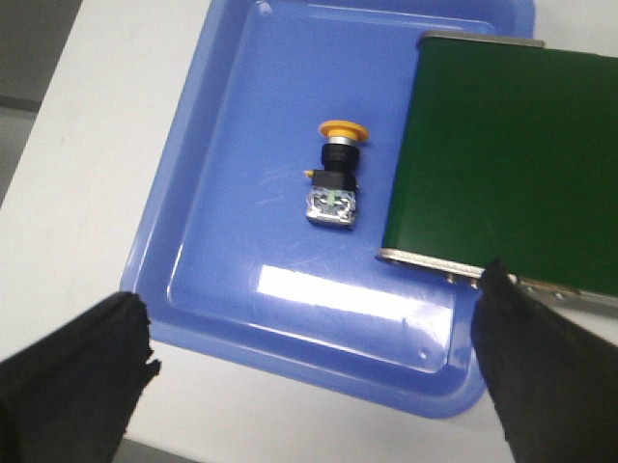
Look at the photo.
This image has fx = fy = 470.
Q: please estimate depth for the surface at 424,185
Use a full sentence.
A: From where the picture was taken, the surface at 424,185 is about 29.3 centimeters away.
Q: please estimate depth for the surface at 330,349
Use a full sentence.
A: From where the picture was taken, the surface at 330,349 is about 33.6 centimeters away.
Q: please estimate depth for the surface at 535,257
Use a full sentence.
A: From where the picture was taken, the surface at 535,257 is about 27.0 centimeters away.
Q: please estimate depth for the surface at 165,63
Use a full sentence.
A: From where the picture was taken, the surface at 165,63 is about 43.3 centimeters away.
